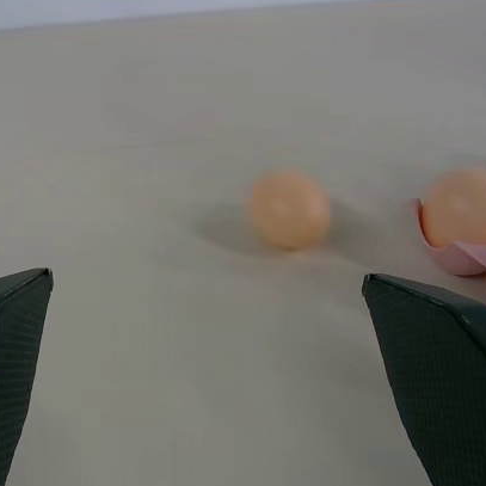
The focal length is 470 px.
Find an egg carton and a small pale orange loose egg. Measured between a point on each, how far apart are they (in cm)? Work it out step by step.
Egg carton: at (478, 253), depth ≈ 22.2 cm
Small pale orange loose egg: at (288, 207), depth ≈ 23.9 cm
Offset in the image plane ≈ 9.0 cm
Depth offset = 23.9 − 22.2 = 1.7 cm
Straight-line distance = √(offset in the image plane² + depth offset²) = √(9.0² + 1.7²) = 9.2 cm
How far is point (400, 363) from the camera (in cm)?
8.8
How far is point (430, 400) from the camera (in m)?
0.077
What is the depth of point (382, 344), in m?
0.096
